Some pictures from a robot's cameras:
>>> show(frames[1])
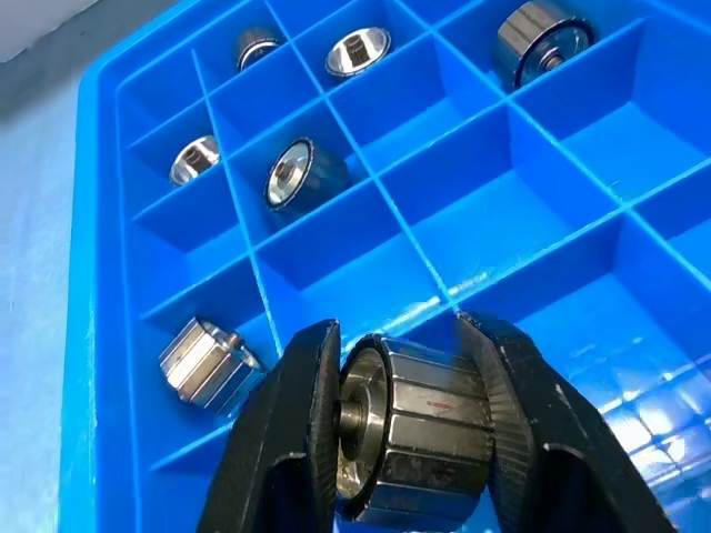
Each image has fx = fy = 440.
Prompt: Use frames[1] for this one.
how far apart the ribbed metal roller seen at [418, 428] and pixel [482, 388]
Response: About 1.6 centimeters.

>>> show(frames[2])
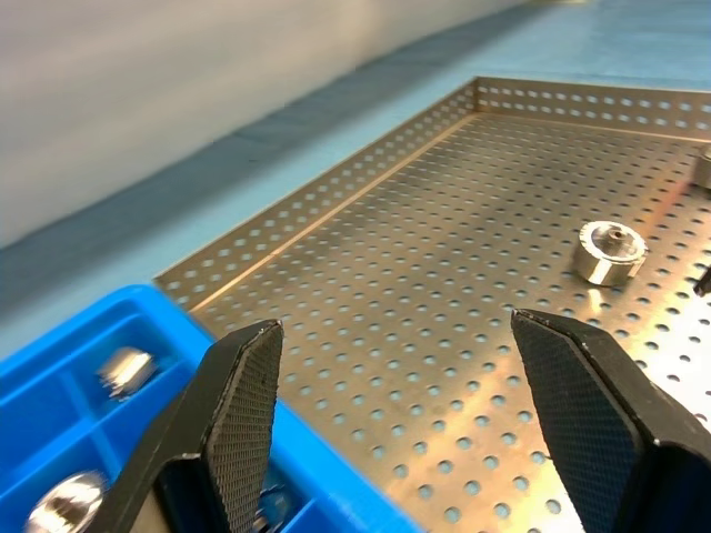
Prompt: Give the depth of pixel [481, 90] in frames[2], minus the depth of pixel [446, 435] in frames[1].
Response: 40.2 centimeters.

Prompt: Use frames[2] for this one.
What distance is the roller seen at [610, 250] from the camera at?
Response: About 25.7 centimeters.

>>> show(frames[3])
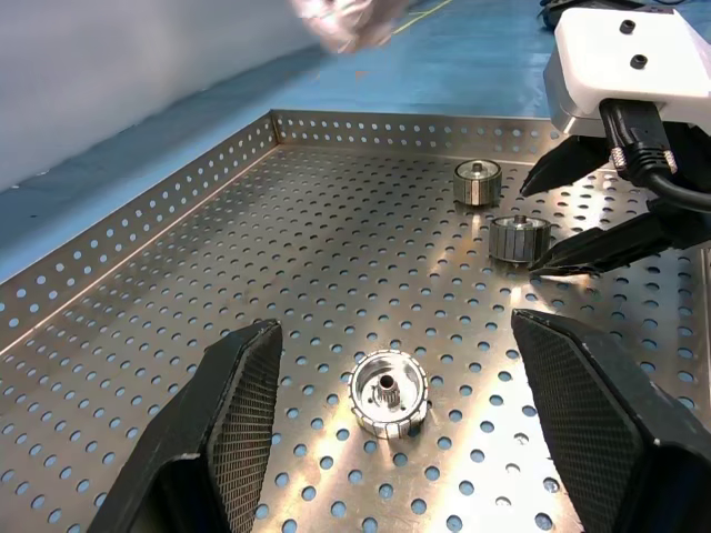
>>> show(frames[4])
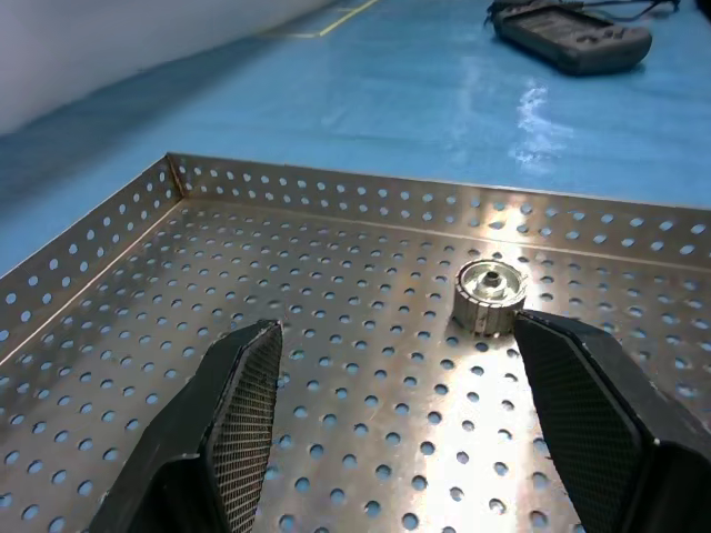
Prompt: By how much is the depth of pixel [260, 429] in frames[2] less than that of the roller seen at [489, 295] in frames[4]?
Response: 12.6 centimeters.

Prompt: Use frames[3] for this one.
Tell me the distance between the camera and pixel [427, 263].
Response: About 28.9 centimeters.

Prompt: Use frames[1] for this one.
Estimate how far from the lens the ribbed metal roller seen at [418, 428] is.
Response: About 7.5 centimeters.

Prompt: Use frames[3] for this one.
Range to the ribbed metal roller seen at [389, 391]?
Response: About 20.0 centimeters.

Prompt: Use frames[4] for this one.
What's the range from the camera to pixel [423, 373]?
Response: About 21.1 centimeters.

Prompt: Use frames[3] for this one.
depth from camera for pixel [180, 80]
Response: About 67.5 centimeters.

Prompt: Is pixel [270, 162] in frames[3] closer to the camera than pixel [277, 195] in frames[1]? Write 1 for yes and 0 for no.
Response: 0

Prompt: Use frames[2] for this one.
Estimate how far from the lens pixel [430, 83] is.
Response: About 59.0 centimeters.

